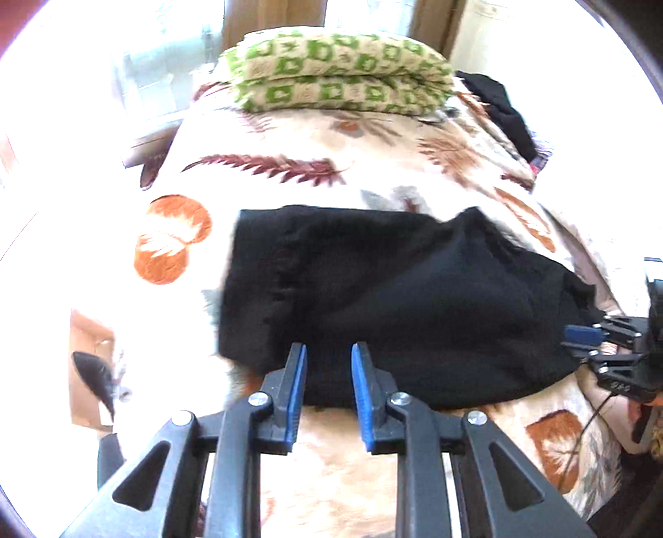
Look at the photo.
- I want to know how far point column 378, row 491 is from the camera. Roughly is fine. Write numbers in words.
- one hundred thirty-eight millimetres
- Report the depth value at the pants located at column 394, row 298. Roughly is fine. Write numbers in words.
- one hundred ninety-eight millimetres
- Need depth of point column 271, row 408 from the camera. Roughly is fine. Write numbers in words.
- seventy-four millimetres
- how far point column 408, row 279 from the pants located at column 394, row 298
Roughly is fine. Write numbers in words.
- twenty-seven millimetres
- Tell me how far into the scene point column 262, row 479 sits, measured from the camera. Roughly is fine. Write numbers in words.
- one hundred thirty-six millimetres
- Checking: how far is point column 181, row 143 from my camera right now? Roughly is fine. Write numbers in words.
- three hundred thirty-one millimetres
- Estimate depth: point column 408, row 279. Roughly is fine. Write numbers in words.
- two hundred twelve millimetres
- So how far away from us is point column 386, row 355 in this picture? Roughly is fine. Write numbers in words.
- one hundred seventy-eight millimetres
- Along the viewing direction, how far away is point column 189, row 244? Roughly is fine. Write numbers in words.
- two hundred twenty-five millimetres
